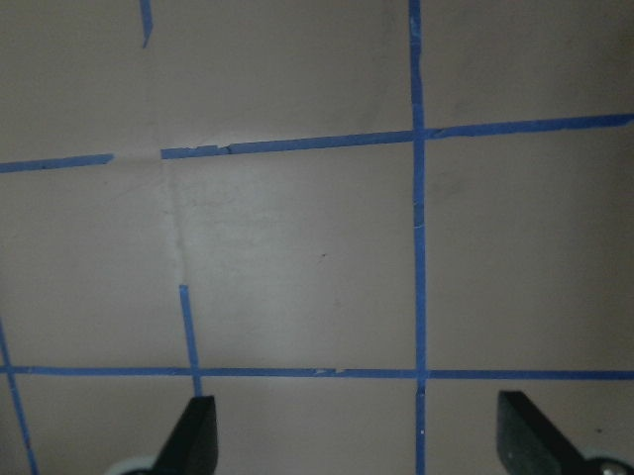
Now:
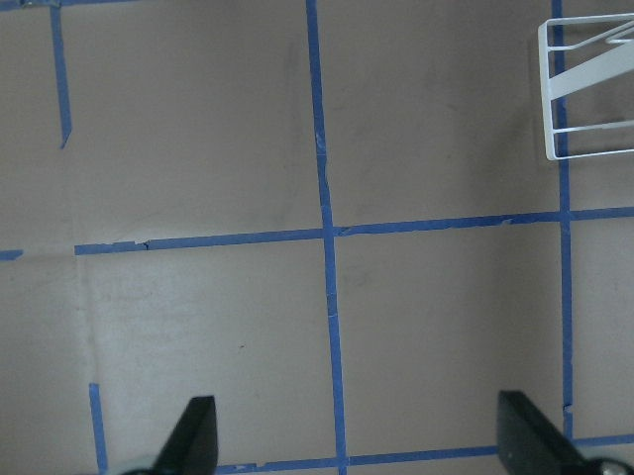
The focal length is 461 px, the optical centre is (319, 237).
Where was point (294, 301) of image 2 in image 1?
[379, 209]
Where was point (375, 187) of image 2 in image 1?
[476, 82]
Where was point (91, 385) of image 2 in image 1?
[181, 286]
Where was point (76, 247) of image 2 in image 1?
[162, 151]
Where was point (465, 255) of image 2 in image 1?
[577, 162]
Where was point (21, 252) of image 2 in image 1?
[112, 156]
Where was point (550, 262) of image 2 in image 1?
out of view
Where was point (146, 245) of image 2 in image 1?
[228, 150]
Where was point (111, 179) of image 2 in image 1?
[192, 80]
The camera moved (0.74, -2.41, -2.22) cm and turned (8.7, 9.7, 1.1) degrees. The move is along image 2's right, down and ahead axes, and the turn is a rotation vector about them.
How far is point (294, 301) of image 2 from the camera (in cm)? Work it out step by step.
In image 1: (379, 209)
Lens distortion: small
Corrected for the turn = (379, 209) rotated by (-8.7, -9.7, -1.1) degrees = (301, 279)
Parallax in y = 279 - 301 = -22 px
Pixels from centre = 279 - 237 = 42 px
Depth = (focal length × move down - pixels from centre × move ahead) / parallax = (461 × (-2.41) - 42 × (-2.22)) / (-22) = (-1111.01 - (-93.24)) / (-22) = -1017.77 / (-22) = 46.3 cm
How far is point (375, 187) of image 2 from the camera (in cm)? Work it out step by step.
In image 1: (476, 82)
Lens distortion: small
Corrected for the turn = (476, 82) rotated by (-8.7, -9.7, -1.1) degrees = (387, 159)
Parallax in y = 159 - 187 = -28 px
Pixels from centre = 159 - 237 = -78 px
Depth = (focal length × move down - pixels from centre × move ahead) / parallax = (461 × (-2.41) - (-78) × (-2.22)) / (-28) = (-1111.01 - 173.16) / (-28) = -1284.17 / (-28) = 45.9 cm
